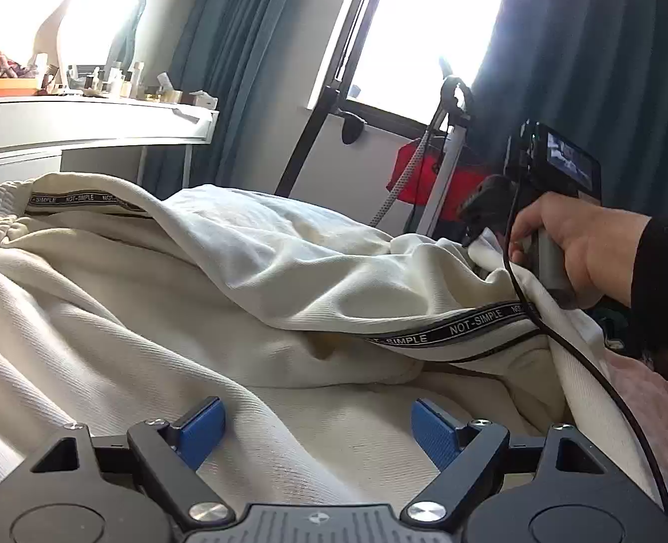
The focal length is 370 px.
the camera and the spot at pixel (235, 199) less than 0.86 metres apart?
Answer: yep
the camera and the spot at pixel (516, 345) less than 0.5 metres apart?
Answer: yep
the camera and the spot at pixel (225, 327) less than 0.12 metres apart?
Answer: nope
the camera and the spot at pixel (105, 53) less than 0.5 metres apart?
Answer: nope
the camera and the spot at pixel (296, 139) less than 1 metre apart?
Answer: nope
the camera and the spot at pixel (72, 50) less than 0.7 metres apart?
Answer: nope
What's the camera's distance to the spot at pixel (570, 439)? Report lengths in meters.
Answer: 0.077
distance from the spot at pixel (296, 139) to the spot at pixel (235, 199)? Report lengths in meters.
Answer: 1.384
